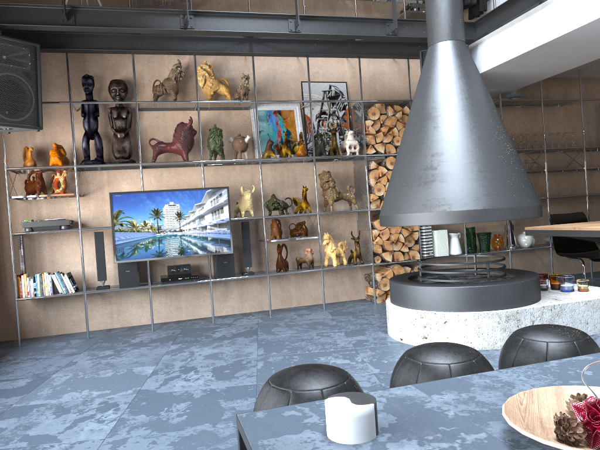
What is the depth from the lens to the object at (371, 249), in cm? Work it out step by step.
Edges: (361, 247), (382, 249)
True span across the view ≈ 22.9 cm
Span in the image = √((382 − 361)² + (249 − 247)²) = 21 px
Focal length ≈ 520 px
Distance = focal length × true span / span in the image = 520 × 22.9 / 21 = 567.0 cm
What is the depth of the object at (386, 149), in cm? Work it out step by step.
Edges: (374, 147), (396, 150)
True span across the view ≈ 23.8 cm
Span in the image = √((396 − 374)² + (150 − 147)²) = 22 px
Distance = focal length × true span / span in the image = 520 × 23.8 / 22 = 562.5 cm
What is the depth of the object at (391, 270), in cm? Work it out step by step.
Edges: (383, 273), (404, 268)
True span across the view ≈ 23.2 cm
Span in the image = √((404 − 383)² + (273 − 268)²) = 22 px
Distance = focal length × true span / span in the image = 520 × 23.2 / 22 = 548.4 cm
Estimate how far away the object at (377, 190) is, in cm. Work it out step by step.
Edges: (372, 186), (384, 193)
True span across the view ≈ 14.7 cm
Span in the image = √((384 − 372)² + (193 − 186)²) = 14 px
Distance = focal length × true span / span in the image = 520 × 14.7 / 14 = 546.0 cm
